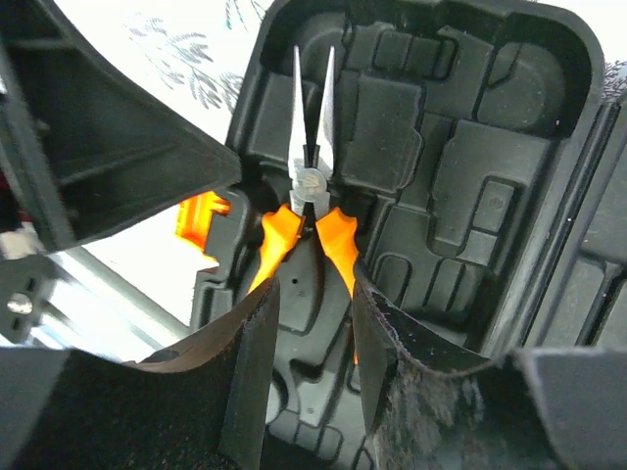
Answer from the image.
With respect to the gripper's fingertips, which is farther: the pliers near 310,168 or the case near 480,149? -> case
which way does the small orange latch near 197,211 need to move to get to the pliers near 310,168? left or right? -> right
